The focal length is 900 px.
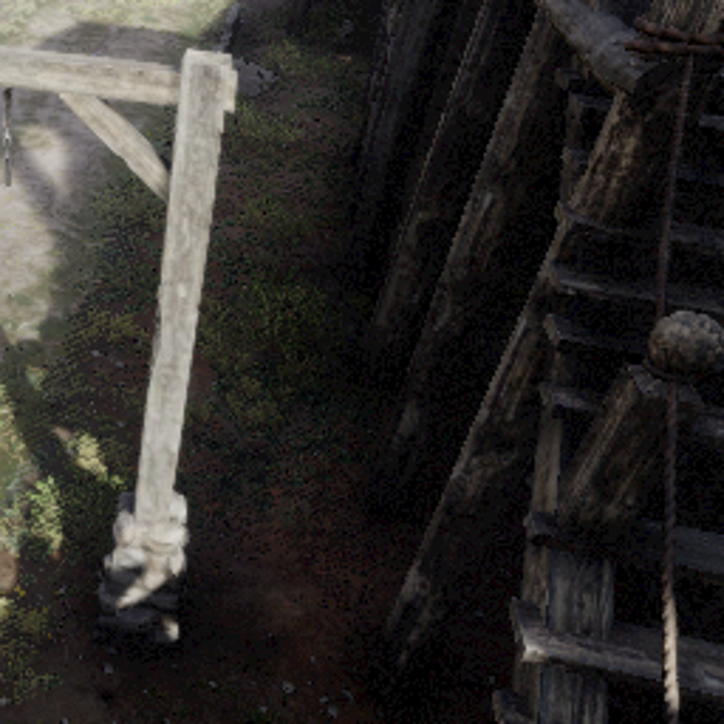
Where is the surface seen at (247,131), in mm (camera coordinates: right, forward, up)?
(-2297, 17443, 4376)

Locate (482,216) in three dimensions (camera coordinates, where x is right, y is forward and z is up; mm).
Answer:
(900, 8036, 1192)

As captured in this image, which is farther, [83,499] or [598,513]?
[83,499]

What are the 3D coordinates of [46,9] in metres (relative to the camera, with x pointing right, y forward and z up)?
(-8.03, 22.16, 8.94)

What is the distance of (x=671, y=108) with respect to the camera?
5207 millimetres

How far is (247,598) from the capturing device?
27.2 ft

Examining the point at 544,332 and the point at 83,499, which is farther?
the point at 83,499

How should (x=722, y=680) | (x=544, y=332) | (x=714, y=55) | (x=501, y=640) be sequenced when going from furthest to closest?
1. (x=501, y=640)
2. (x=544, y=332)
3. (x=714, y=55)
4. (x=722, y=680)

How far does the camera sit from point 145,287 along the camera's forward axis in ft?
41.0

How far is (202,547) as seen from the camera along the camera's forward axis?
865 centimetres

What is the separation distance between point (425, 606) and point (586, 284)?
9.55 ft

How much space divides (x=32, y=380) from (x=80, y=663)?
13.4 feet

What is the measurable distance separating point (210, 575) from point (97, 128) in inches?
179

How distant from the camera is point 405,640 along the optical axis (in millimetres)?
7279

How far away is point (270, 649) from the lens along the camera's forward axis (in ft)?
25.8

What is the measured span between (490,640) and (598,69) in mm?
4920

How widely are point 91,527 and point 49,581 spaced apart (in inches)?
35.1

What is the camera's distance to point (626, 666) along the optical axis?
461cm

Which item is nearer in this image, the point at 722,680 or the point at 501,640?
the point at 722,680

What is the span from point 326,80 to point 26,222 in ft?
32.5

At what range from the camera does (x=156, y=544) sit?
7039 mm

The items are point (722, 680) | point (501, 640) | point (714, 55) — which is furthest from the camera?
point (501, 640)

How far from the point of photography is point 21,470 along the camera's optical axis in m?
8.93
